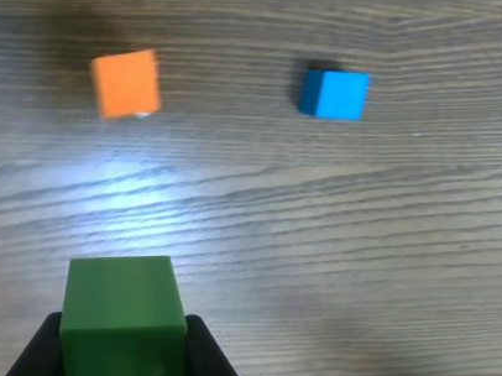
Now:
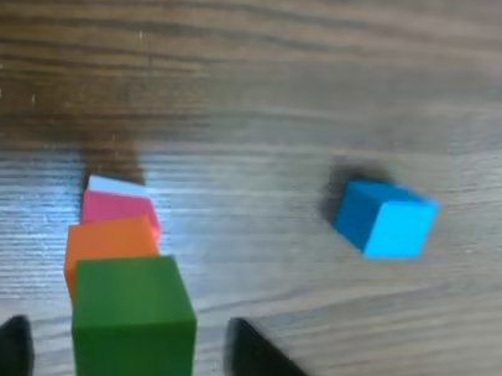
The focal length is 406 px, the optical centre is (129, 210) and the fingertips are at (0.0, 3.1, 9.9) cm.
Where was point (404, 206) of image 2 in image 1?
[342, 74]
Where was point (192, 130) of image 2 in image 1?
[187, 28]
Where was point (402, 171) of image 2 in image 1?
[347, 62]
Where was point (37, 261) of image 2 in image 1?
[74, 132]
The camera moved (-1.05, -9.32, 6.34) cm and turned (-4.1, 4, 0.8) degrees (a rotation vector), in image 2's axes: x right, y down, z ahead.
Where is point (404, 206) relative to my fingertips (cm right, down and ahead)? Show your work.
Match in image 1: (342, 74)
Lens distortion: small
Without the rotation = (342, 74) rotated by (4.1, -4, -0.8) degrees = (310, 43)
Shift in y = 43 − 206 = -163 px
Pixels from centre = 43 − 210 = -167 px
Depth = (focal length × move down − pixels from centre × move ahead) / shift = (406 × (-9.32) − (-167) × 6.34) / (-163) = (-3783.92 − (-1058.78)) / (-163) = -2725.14 / (-163) = 16.7 cm
Right of the camera ≈ 11.5 cm
Down from the camera ≈ -0.2 cm
From the fingertips = (right, down, depth) − fingertips = (11.5, -0.2, 16.7) − (0.0, 3.1, 9.9) = (11.5, -3.3, 6.8) cm
Between the fingers? no
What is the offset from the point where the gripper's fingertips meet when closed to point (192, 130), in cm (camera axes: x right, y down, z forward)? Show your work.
Match in image 1: (187, 28)
Lens distortion: small
Without the rotation = (187, 28) rotated by (4.1, -4, -0.8) degrees = (157, -7)
Shift in y = -7 − 130 = -137 px
Pixels from centre = -7 − 210 = -217 px
Depth = (focal length × move down − pixels from centre × move ahead) / shift = (406 × (-9.32) − (-217) × 6.34) / (-137) = (-3783.92 − (-1375.78)) / (-137) = -2408.14 / (-137) = 17.6 cm
Right of the camera = (x − centre x) × depth / focal length = (192 − 129) × 17.6 / 406 = 2.7 cm
Down from the camera = (y − centre y) × depth / focal length = (130 − 210) × 17.6 / 406 = -3.5 cm
From the fingertips = (right, down, depth) − fingertips = (2.7, -3.5, 17.6) − (0.0, 3.1, 9.9) = (2.7, -6.6, 7.7) cm
Between the fingers? no
